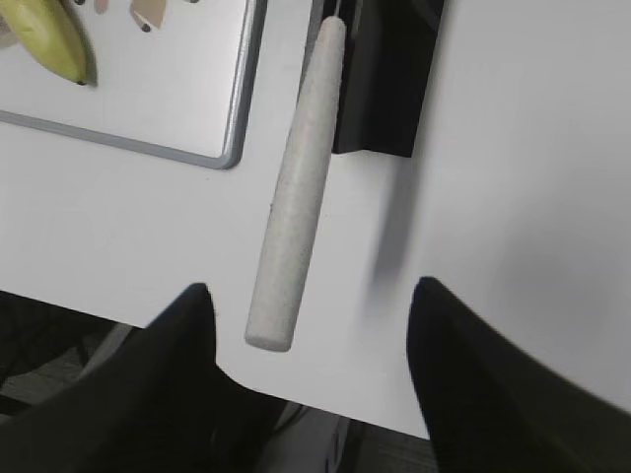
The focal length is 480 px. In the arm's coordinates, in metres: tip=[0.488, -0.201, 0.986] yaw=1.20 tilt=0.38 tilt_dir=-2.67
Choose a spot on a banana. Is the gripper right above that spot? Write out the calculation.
Banana: pixel (40, 24)
Going straight down, the gripper lands at: (395, 205)
Error right in the picture ≈ -0.219 m
Error up in the picture ≈ 0.112 m
Picture right, in the arm's axes = (cos(yaw), sin(yaw)) = (cos(1.20), sin(1.20)) = (0.362, 0.932)
Picture up, in the arm's axes = (-sin(yaw), cos(yaw)) = (-0.932, 0.362)
Move = error right × picture right + error up × picture up = -0.219 × (0.362, 0.932) + 0.112 × (-0.932, 0.362) = (-0.184, -0.164) m
Target = tip + move = (0.488, -0.201) + (-0.184, -0.164) = (0.304, -0.365) m
Length of the move = √((-0.184)² + (-0.164)²) = 0.246 m
Lined up (within 0.02 m)? 0.246 ≥ 0.02, so no
